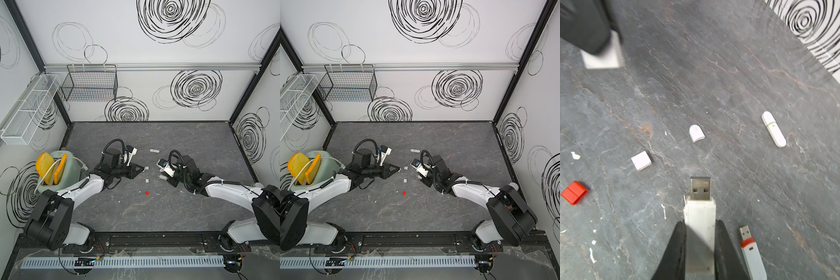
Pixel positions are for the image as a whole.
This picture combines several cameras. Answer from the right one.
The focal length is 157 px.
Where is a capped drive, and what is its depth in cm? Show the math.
Pixel: (773, 129)
Opposite edges: (764, 112), (783, 147)
Apparent span = √((783 - 764)² + (147 - 112)²) = 40 px
Physical span ≈ 6.1 cm
Depth = focal length · physical span / apparent span = 157 · 6.1 / 40 = 23.9 cm
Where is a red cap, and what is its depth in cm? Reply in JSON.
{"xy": [574, 192], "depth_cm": 15.9}
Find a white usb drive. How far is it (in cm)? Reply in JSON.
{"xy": [699, 213], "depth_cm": 8.8}
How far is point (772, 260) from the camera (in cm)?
18.5
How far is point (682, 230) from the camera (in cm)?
8.3
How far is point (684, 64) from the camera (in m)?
0.27
